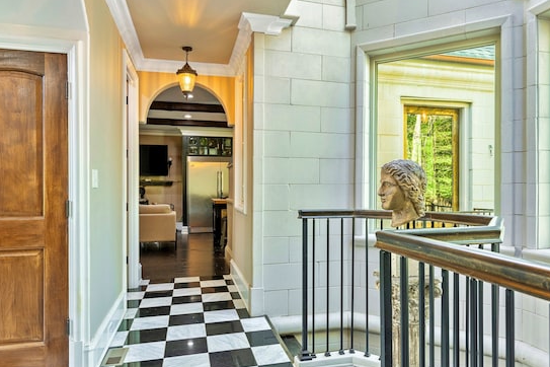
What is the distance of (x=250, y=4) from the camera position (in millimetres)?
2826

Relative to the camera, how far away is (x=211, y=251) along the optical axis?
6.32m

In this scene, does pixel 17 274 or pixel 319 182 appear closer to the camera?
pixel 17 274

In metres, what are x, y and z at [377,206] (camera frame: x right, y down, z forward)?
(0.97, 0.22, 3.29)

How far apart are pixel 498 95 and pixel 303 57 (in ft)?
5.40

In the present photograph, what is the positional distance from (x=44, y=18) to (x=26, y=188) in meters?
0.96

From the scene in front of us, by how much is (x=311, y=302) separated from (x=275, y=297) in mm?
355

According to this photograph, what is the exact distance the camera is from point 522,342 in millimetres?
2533

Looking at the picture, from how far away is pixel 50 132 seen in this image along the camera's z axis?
6.99 ft

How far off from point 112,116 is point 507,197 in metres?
3.17

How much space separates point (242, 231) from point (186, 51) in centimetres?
204

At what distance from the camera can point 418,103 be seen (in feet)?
10.7

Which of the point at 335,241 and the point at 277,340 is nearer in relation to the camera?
the point at 277,340

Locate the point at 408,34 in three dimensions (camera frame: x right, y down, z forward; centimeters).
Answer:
(116, -128, 302)

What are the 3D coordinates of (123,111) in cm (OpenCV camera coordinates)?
(-140, -67, 331)

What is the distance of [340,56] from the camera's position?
327 cm

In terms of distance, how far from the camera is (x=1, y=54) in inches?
81.8

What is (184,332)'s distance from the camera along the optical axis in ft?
9.14

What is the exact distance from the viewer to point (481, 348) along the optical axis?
1215 millimetres

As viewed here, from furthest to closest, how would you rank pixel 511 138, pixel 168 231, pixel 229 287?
pixel 168 231 → pixel 229 287 → pixel 511 138

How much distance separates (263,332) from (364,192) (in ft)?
4.89

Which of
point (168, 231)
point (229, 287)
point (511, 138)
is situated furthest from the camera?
point (168, 231)

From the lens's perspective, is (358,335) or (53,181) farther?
(358,335)
